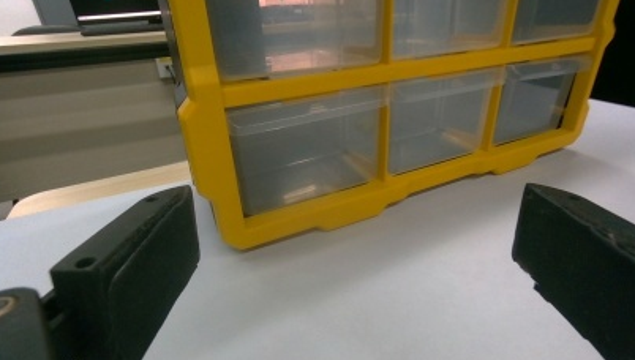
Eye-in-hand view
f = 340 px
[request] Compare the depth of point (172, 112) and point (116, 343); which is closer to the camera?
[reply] Point (116, 343).
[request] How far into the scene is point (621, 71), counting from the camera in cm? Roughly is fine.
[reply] About 81 cm.
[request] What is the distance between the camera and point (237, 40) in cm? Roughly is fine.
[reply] About 20 cm.
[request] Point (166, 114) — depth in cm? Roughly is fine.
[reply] About 136 cm.
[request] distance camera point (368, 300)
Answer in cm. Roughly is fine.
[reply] About 21 cm.
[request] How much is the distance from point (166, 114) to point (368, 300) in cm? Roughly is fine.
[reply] About 135 cm.
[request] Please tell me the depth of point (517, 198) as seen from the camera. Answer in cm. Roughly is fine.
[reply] About 30 cm.
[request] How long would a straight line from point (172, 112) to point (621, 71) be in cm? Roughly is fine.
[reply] About 142 cm.
